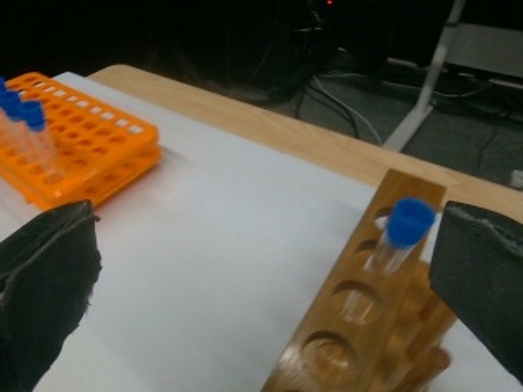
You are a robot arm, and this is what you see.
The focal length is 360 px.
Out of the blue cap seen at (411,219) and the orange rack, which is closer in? the blue cap
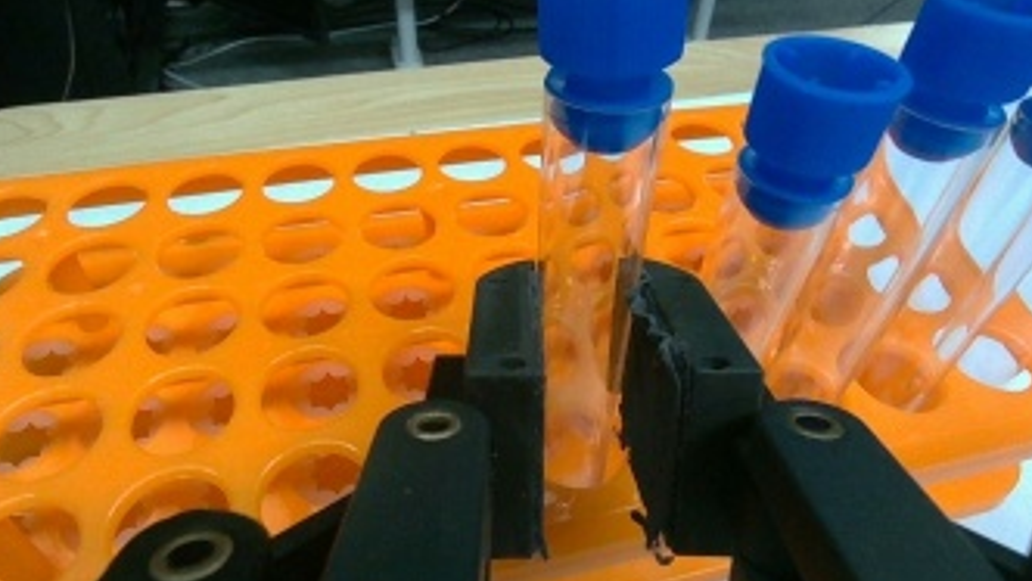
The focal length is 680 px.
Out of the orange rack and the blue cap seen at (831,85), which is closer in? the blue cap
